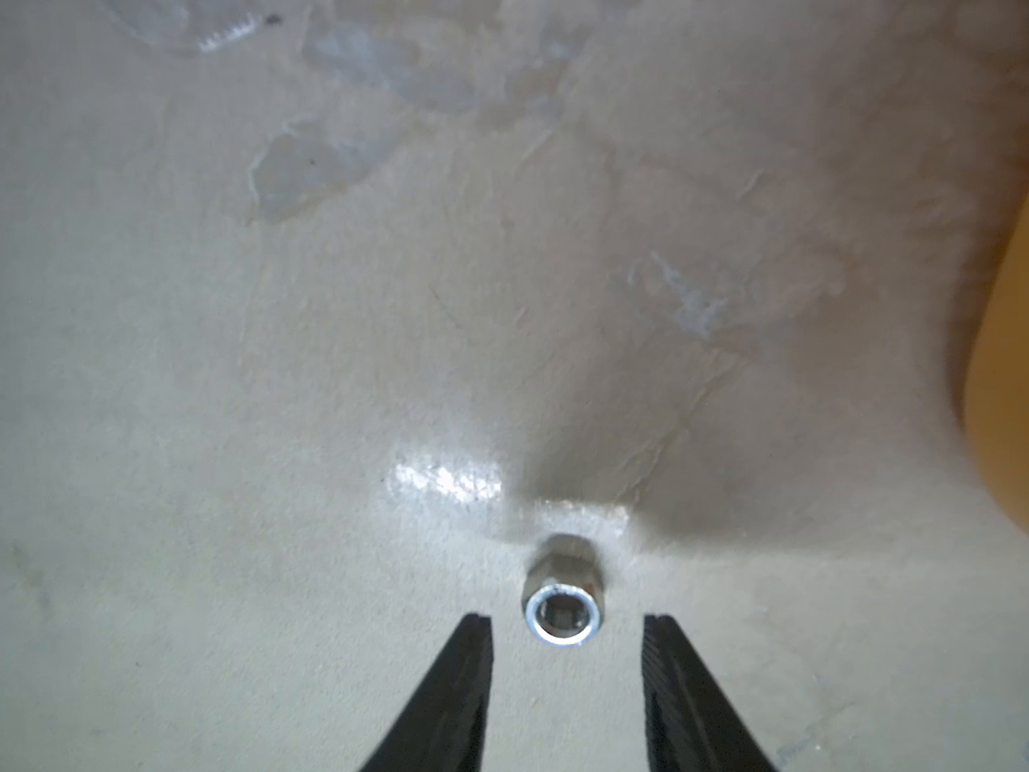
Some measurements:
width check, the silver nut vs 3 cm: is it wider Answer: Nope
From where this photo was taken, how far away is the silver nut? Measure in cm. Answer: 11.0 cm
